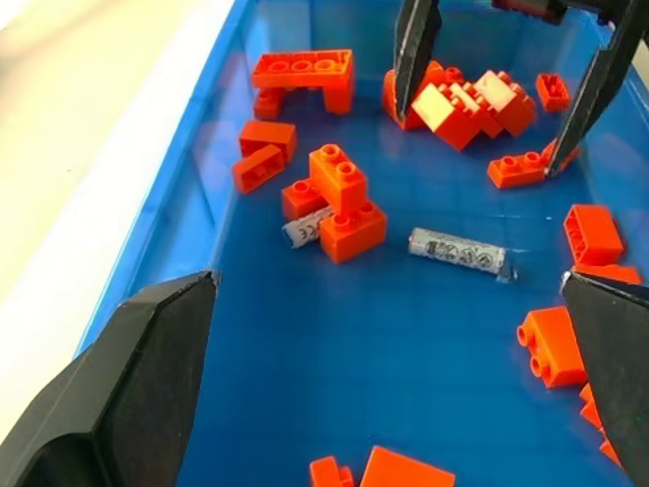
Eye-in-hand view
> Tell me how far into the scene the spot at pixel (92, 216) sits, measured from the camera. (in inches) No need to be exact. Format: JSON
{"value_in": 11}
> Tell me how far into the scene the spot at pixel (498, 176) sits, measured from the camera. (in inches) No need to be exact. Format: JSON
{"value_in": 11}
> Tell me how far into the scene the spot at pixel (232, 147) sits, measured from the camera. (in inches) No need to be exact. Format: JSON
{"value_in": 11}
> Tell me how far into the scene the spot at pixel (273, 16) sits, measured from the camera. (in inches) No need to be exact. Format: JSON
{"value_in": 14}
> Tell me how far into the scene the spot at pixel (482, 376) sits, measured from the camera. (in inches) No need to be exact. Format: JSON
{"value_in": 8}
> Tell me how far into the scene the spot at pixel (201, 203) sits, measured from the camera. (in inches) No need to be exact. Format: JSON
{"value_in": 10}
